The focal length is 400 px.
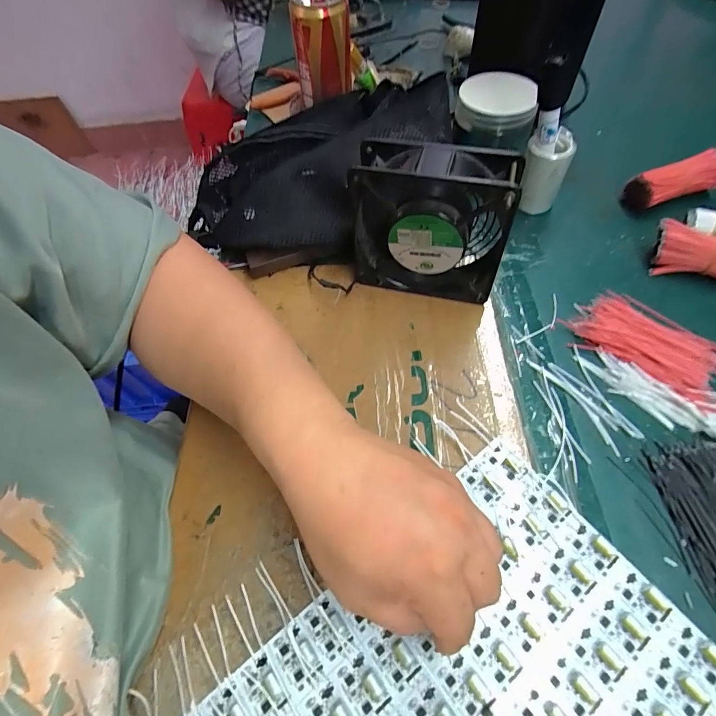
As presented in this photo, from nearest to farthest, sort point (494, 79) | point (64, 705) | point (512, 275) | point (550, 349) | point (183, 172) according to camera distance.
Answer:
point (64, 705), point (550, 349), point (512, 275), point (494, 79), point (183, 172)

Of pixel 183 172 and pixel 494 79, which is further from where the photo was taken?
pixel 183 172

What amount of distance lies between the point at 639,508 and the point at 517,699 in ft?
0.465

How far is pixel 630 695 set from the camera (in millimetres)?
216

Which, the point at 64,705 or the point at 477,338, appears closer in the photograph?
the point at 64,705

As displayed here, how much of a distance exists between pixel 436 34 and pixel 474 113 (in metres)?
0.316

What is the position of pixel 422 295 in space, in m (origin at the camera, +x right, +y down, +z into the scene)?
(0.059, -0.058, 0.366)

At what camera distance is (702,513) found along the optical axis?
256 millimetres

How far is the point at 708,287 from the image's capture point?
0.351m

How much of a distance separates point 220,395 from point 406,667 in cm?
19.3

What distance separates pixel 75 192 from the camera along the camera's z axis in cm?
23.1

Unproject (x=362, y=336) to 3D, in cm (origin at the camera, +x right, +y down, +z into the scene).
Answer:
(0.4, -1.9, 34.7)

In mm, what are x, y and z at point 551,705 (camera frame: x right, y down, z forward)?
(105, 189, 216)

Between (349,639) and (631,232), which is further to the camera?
(631,232)

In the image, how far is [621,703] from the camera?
0.215m

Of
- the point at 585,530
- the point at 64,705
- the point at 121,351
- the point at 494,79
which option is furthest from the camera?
the point at 494,79

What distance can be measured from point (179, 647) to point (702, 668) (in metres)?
0.301

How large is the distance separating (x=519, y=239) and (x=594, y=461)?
221mm

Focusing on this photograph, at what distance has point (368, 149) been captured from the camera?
0.299 meters

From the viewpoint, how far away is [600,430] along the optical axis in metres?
0.295

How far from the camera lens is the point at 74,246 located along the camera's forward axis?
22.2 cm

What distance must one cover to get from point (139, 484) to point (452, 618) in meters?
0.231

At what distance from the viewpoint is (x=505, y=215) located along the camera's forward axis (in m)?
0.281
